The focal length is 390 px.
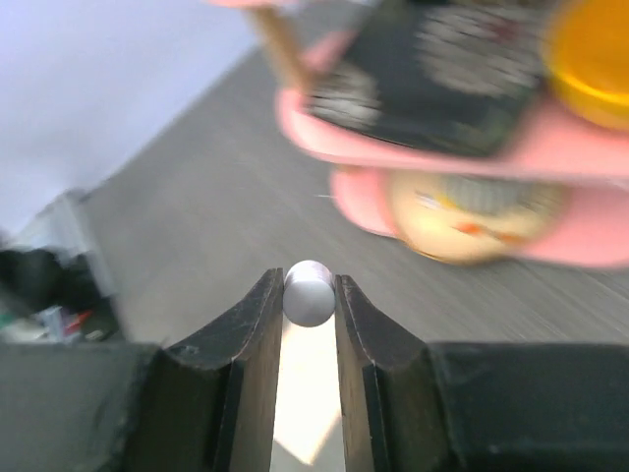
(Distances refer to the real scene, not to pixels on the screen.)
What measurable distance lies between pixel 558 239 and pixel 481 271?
8.7cm

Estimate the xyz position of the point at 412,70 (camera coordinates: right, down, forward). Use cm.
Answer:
(8.8, -15.1, 34.9)

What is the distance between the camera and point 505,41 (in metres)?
0.317

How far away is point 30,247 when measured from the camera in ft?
2.598

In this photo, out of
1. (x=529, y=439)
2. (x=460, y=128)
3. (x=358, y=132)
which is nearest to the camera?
(x=529, y=439)

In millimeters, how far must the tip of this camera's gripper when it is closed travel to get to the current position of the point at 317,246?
399

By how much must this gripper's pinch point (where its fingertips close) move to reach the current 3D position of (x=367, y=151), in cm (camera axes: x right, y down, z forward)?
(4.9, -9.3, 19.6)

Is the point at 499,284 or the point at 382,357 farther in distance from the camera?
the point at 499,284

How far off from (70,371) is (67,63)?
0.853 m

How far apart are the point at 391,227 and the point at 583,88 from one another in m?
0.270

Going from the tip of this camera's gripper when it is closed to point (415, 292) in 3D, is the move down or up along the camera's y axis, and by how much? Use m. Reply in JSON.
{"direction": "down", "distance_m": 0.051}

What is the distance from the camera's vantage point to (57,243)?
2.526 ft

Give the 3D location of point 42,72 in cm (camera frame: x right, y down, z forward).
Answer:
(-48.8, -29.2, 68.0)

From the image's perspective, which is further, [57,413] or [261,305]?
[261,305]

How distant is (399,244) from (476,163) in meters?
0.213

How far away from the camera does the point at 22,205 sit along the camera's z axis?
0.795m

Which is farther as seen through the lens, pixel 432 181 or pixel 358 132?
pixel 432 181

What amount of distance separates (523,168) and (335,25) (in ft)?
2.029

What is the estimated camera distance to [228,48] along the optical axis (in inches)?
33.21

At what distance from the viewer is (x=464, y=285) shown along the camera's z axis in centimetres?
45.0

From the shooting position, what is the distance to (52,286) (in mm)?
568

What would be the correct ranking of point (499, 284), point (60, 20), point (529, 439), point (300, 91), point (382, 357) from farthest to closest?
point (60, 20)
point (499, 284)
point (300, 91)
point (382, 357)
point (529, 439)

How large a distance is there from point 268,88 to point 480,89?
0.519m

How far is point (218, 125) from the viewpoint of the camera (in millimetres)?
754

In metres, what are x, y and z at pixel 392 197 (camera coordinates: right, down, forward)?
(0.096, -0.048, 0.485)

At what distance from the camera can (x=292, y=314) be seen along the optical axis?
5.54 inches

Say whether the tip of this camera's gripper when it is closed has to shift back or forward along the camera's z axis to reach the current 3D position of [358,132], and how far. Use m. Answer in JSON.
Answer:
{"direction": "forward", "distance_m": 0.201}
